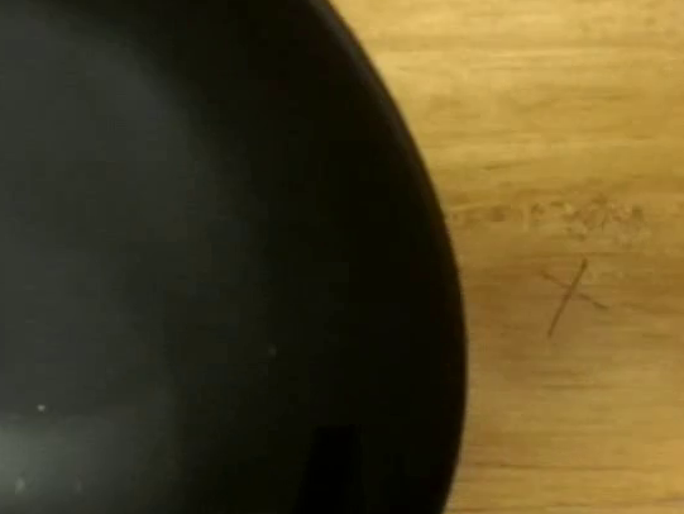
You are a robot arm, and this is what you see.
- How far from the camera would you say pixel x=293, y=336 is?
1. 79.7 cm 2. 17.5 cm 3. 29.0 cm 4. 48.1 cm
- 2
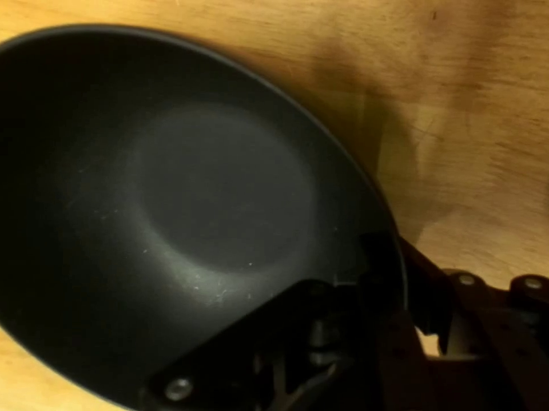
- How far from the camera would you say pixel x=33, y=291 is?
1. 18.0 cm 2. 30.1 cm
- 1
